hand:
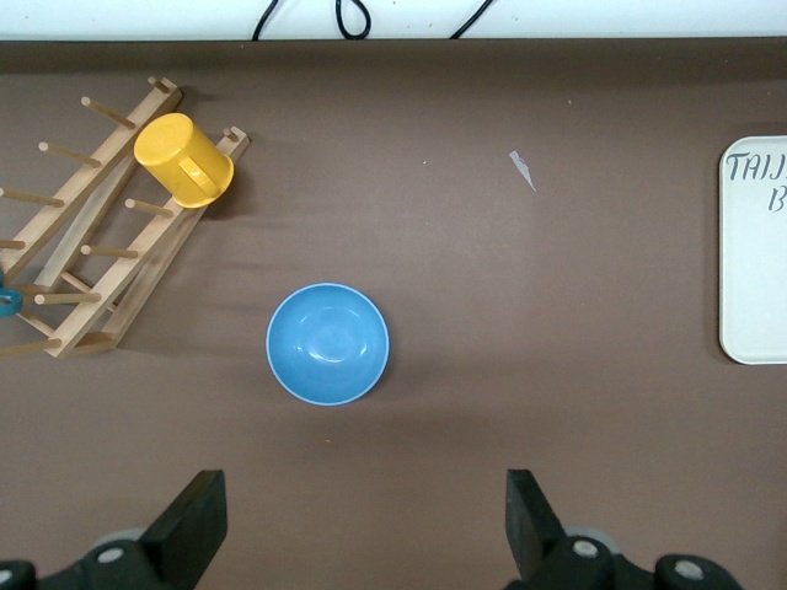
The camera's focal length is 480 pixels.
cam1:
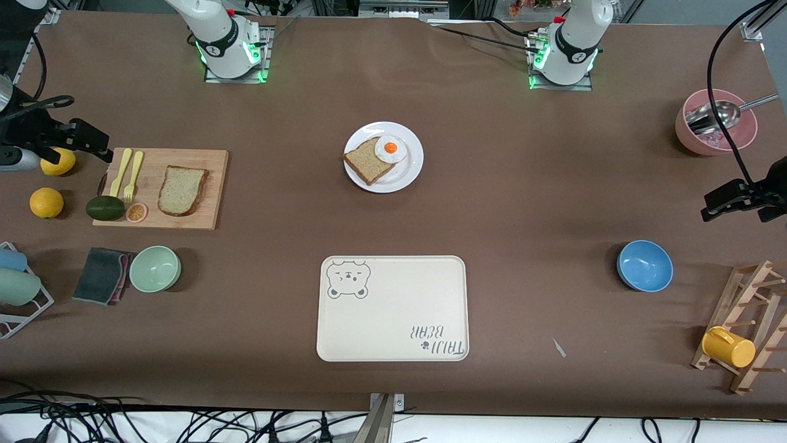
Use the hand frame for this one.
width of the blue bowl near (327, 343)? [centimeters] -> 13.6 centimetres
